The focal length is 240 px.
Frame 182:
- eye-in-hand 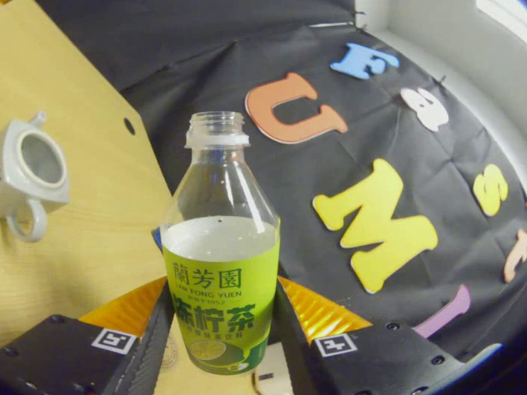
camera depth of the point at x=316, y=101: 72 centimeters
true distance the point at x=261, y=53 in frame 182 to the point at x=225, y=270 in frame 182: 82 centimeters
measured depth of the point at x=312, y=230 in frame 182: 66 centimeters
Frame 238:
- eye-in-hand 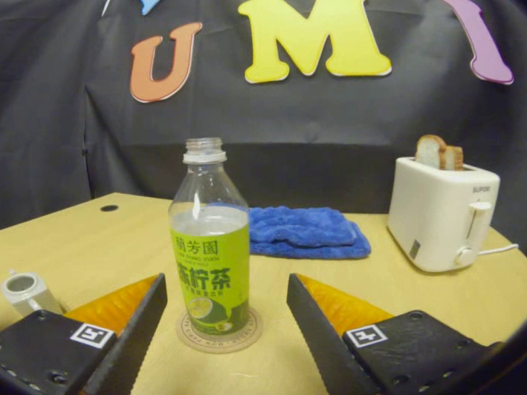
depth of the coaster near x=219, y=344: 19 centimeters
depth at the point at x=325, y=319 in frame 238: 9 centimeters
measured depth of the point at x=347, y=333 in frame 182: 7 centimeters
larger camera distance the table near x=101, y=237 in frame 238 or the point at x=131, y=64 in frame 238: the point at x=131, y=64 in frame 238
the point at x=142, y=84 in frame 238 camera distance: 70 centimeters
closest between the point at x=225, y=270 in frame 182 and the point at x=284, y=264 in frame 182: the point at x=225, y=270 in frame 182
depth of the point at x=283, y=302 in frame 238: 26 centimeters
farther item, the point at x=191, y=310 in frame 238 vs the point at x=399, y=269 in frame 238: the point at x=399, y=269 in frame 238
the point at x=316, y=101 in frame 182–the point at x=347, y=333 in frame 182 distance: 78 centimeters
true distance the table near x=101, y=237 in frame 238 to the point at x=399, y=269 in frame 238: 52 centimeters
